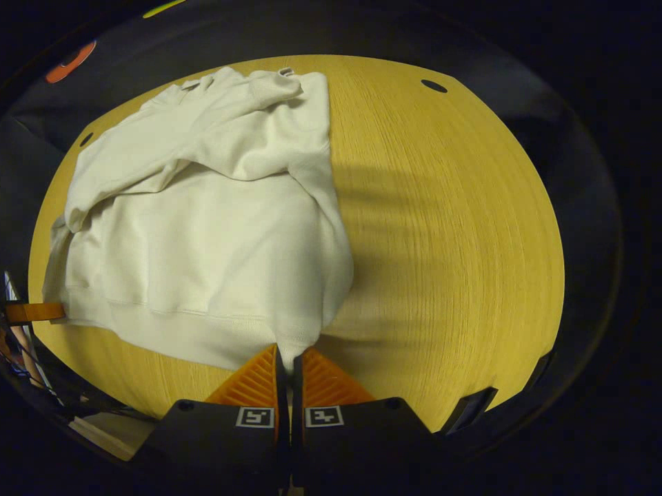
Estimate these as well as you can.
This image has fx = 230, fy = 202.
What's the length of the vector from the surface at (321, 217) to the surface at (161, 380)? Give it in cm. Leave out the unit.
Answer: 26.3
How far from the camera would you say the surface at (161, 380) is? Give it in cm. Leave out the unit.
Answer: 14.5
Depth estimate for the surface at (455, 309), please. Give it in cm. Leave out the unit.
Answer: 18.3
What is the depth value of the surface at (208, 253)? Give it in cm. Leave out the unit.
Answer: 17.8
Which would the camera see as farther away: the surface at (314, 311) or the surface at (132, 119)?
Answer: surface at (132, 119)
